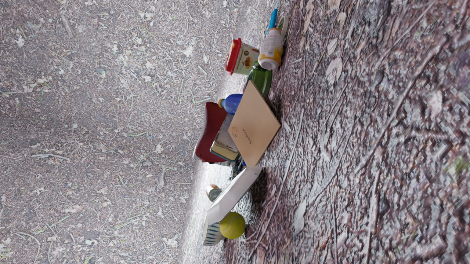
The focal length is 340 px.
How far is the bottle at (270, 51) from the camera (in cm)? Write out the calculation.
Edges: (274, 27), (268, 70)
Physical size ≈ 11.5 cm
Size in pixels = √((274 - 268)² + (70 - 27)²) = 43 px
Distance from the camera = focal length × physical size / size in pixels = 340 × 11.5 / 43 = 90.9 cm
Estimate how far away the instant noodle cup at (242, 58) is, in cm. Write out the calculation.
Edges: (241, 39), (230, 74)
Physical size ≈ 12.3 cm
Size in pixels = √((241 - 230)² + (74 - 39)²) = 37 px
Distance from the camera = focal length × physical size / size in pixels = 340 × 12.3 / 37 = 113.0 cm
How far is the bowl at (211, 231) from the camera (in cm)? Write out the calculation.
Edges: (206, 216), (206, 245)
Physical size ≈ 9.2 cm
Size in pixels = 245 - 216 = 29 px
Distance from the camera = focal length × physical size / size in pixels = 340 × 9.2 / 29 = 107.9 cm
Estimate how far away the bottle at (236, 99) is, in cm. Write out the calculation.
Edges: (220, 107), (265, 96)
Physical size ≈ 12.9 cm
Size in pixels = √((265 - 220)² + (107 - 96)²) = 46 px
Distance from the camera = focal length × physical size / size in pixels = 340 × 12.9 / 46 = 95.3 cm
